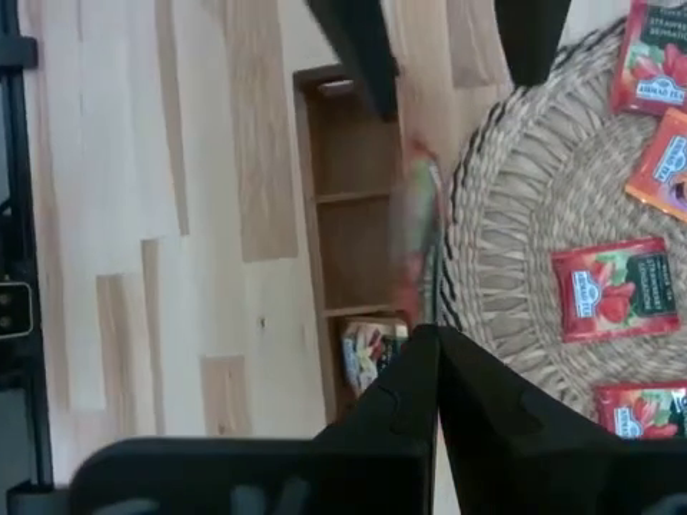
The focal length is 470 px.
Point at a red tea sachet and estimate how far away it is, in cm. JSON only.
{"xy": [613, 276], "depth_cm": 32.1}
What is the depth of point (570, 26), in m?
0.34
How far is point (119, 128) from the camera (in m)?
0.38
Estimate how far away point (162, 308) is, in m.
0.38
